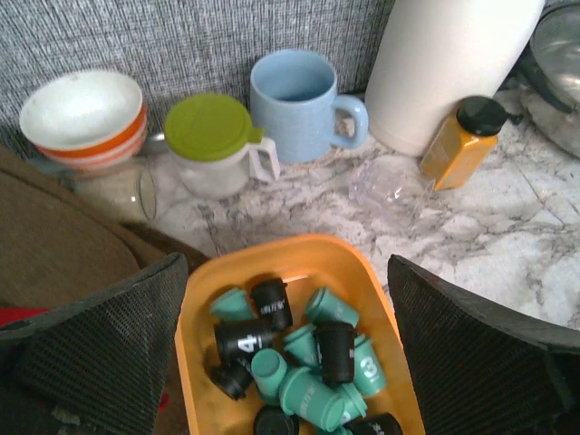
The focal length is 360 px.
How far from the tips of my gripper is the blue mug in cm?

around 30.9 centimetres

